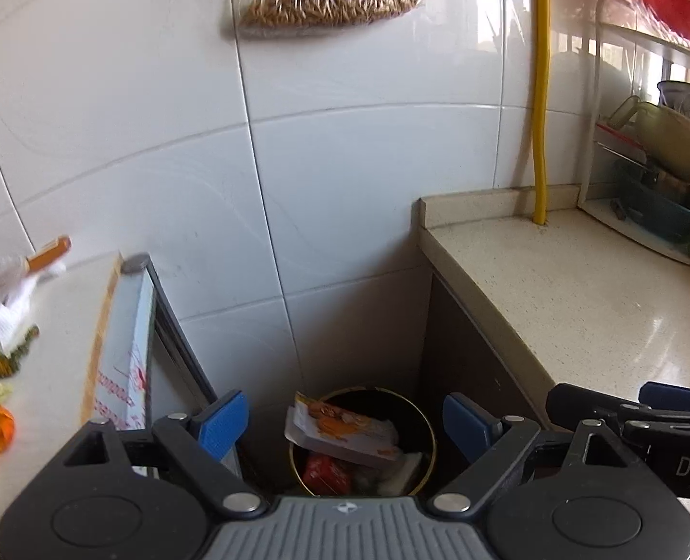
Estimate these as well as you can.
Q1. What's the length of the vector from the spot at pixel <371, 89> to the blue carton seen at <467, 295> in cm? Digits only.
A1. Not in view.

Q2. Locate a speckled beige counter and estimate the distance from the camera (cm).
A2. <583, 292>, 35.2 centimetres

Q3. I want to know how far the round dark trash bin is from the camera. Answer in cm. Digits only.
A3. 52.8

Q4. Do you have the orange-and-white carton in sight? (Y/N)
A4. Y.

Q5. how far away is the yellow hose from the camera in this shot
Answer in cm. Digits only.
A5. 39.9

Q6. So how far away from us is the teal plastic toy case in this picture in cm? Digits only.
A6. Not in this picture.

